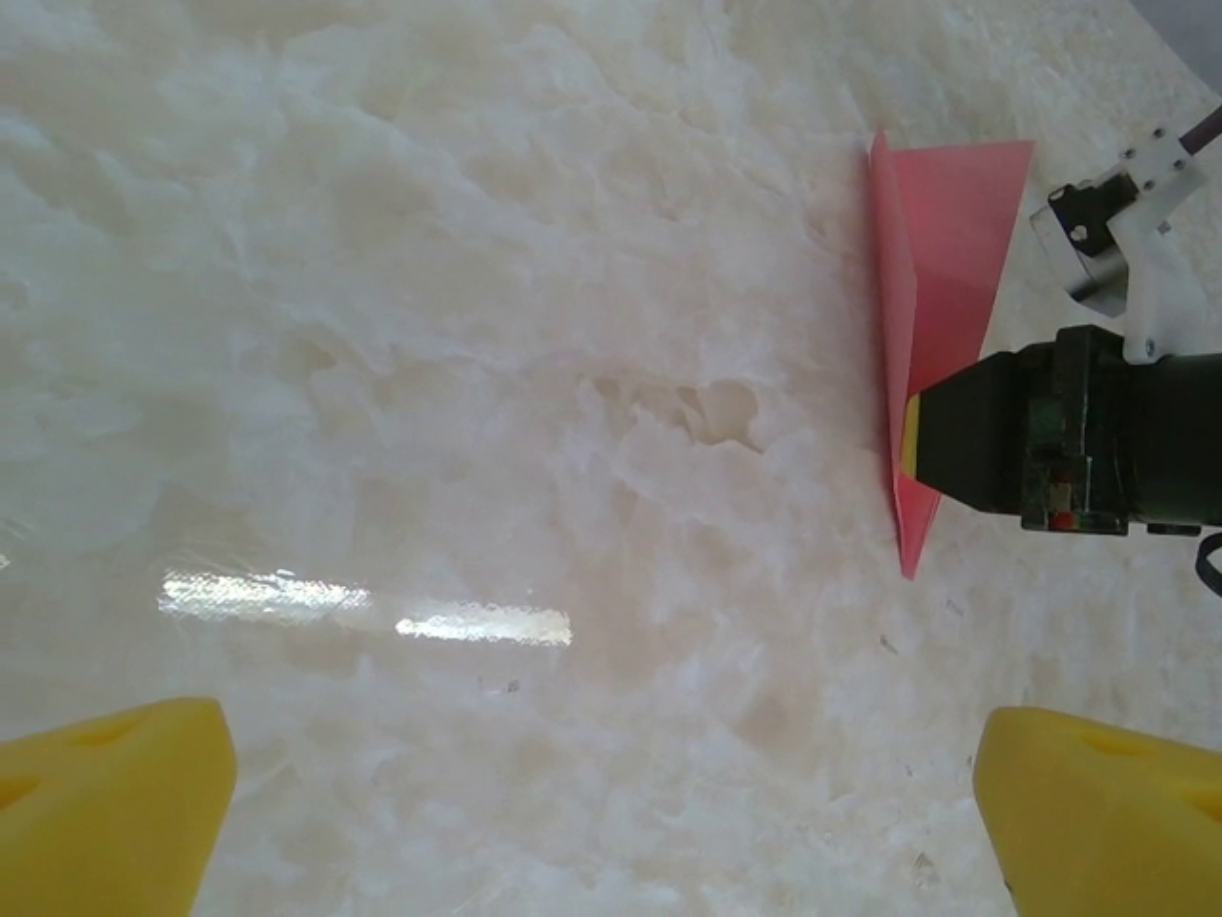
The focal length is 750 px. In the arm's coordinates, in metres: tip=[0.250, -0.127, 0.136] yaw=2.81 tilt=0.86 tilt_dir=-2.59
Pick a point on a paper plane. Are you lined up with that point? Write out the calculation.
Paper plane: at (946, 211)
Where the gripper would land, going straight down: (314, 660)
Offset right in the image ≈ 0.240 m
Offset up in the image ≈ 0.182 m
Image right, in the arm's axes = (cos(yaw), sin(yaw)) = (cos(2.81), sin(2.81)) = (-0.946, 0.326)
Image up, in the arm's axes = (-sin(yaw), cos(yaw)) = (-0.326, -0.946)
Move = offset right · image right + offset up · image up = 0.240 · (-0.946, 0.326) + 0.182 · (-0.326, -0.946) = (-0.286, -0.094) m
Target = tip + move = (0.250, -0.127) + (-0.286, -0.094) = (-0.036, -0.221) m
Distance to move = √((-0.286)² + (-0.094)²) = 0.301 m
Lined up (within 0.02 m)? 0.301 ≥ 0.02, so no
